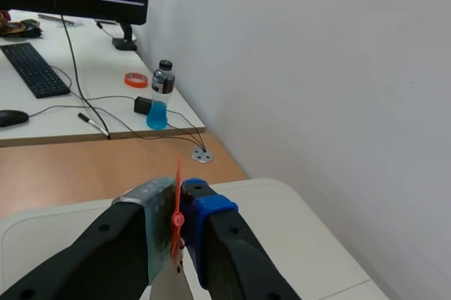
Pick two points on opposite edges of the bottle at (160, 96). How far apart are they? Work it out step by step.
True size ≈ 22.9 cm
Endpoints: (156, 129), (166, 60)
Size in pixels = sqrt((166 - 156)^2 + (129 - 60)^2) = 70 px
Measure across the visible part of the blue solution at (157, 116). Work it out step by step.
True size ≈ 9.4 cm
Endpoints: (157, 101), (157, 129)
Size in pixels = 129 - 101 = 28 px
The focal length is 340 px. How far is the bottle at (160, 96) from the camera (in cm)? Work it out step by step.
Depth = focal length * true size / size in pixels = 340 * 22.9 / 70 = 111.2 cm
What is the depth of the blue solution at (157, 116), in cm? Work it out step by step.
Depth = focal length * true size / size in pixels = 340 * 9.4 / 28 = 114.1 cm
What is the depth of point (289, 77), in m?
0.845
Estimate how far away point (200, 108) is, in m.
1.261
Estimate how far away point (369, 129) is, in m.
0.677
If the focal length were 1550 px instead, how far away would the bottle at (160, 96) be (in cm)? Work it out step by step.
Depth = focal length * true size / size in pixels = 1550 * 22.9 / 70 = 507.1 cm
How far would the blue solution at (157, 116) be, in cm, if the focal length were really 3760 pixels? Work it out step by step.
Depth = focal length * true size / size in pixels = 3760 * 9.4 / 28 = 1262.3 cm
